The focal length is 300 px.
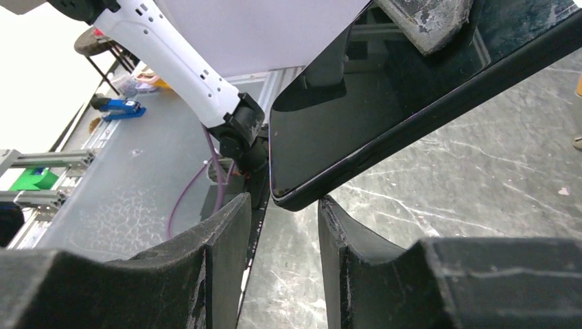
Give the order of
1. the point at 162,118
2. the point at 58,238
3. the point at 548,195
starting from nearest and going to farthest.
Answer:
the point at 548,195
the point at 58,238
the point at 162,118

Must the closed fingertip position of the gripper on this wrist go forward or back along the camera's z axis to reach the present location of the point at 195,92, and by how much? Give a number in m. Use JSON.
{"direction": "forward", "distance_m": 0.272}

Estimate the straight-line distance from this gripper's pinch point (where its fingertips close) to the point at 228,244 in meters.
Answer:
0.055

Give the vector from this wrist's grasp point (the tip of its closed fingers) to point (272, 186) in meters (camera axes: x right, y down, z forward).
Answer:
(-0.007, -0.006, 0.010)

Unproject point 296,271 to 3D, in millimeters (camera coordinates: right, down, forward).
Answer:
(1, 160, 438)

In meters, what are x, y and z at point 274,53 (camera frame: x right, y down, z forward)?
(-0.052, -0.267, 0.720)

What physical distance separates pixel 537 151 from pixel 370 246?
50.9 centimetres

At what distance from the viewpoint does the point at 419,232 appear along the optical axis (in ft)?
1.391

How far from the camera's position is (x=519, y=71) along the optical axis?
82 mm

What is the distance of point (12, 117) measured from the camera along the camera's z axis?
1.959 meters

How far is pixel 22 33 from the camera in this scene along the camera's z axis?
1938 mm

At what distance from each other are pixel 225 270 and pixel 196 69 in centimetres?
37.7

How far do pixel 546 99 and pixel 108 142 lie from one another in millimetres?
960

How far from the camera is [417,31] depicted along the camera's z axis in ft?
0.327

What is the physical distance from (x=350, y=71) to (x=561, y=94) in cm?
56.0

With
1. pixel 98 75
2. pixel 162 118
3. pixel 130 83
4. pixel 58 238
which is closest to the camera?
pixel 58 238

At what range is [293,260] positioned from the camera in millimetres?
450

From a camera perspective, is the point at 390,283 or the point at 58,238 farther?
the point at 58,238

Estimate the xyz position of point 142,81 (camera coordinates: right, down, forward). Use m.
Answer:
(-0.448, -0.237, 0.861)

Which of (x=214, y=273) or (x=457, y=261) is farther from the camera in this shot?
(x=214, y=273)

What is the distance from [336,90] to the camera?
137 millimetres

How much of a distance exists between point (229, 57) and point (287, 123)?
0.662 meters

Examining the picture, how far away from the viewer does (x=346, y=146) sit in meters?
0.120

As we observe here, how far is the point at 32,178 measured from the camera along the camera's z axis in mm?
760

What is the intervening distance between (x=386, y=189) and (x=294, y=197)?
368mm

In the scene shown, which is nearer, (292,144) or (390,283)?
(390,283)

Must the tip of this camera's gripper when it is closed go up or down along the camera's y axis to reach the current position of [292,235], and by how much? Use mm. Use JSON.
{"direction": "down", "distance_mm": 97}
